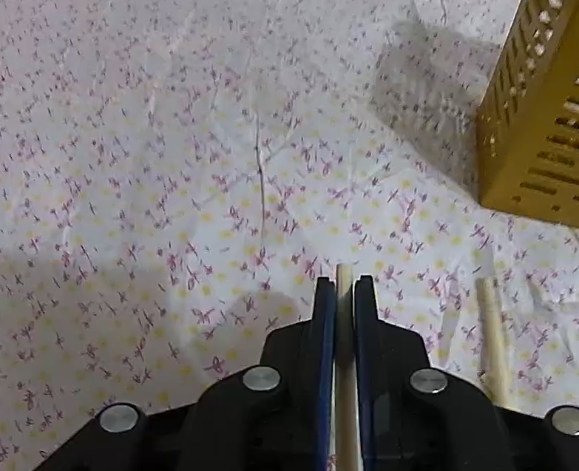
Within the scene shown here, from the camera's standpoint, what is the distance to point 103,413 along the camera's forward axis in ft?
0.243

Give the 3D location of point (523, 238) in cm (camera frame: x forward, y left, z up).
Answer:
(20.2, -11.3, -0.4)

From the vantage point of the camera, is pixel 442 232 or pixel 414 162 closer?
pixel 442 232

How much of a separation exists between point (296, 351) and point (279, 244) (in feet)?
0.350

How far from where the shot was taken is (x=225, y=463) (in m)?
0.064

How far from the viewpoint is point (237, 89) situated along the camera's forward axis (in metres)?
0.252

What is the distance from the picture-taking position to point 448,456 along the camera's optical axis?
0.207 feet

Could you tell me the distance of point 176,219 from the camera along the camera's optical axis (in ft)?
0.672

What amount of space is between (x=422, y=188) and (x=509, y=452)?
0.170 metres

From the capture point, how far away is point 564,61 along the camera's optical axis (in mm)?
139

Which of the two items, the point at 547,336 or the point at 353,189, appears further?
the point at 353,189

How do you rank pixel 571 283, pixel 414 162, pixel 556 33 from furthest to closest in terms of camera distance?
pixel 414 162
pixel 571 283
pixel 556 33

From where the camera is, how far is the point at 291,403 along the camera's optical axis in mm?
81

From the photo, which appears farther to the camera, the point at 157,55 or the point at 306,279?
the point at 157,55

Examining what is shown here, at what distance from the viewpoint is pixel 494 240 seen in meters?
0.201

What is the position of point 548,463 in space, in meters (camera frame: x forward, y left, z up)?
(0.060, -0.041, -0.040)

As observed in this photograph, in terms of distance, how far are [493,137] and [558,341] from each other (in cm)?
10.6

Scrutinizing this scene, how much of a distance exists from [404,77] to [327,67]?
4.9cm

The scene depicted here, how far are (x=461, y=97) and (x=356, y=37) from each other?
0.274 ft

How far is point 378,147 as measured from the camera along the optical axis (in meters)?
0.230

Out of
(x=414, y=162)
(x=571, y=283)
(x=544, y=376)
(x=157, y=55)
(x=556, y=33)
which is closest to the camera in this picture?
(x=556, y=33)

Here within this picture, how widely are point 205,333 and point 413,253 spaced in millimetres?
96

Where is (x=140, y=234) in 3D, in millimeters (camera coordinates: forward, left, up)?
(200, 68, -1)
